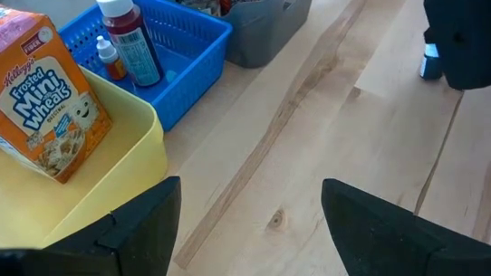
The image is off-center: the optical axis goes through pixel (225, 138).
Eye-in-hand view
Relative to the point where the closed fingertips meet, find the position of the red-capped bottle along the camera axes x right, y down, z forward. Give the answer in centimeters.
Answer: [-9.6, -11.8, 13.7]
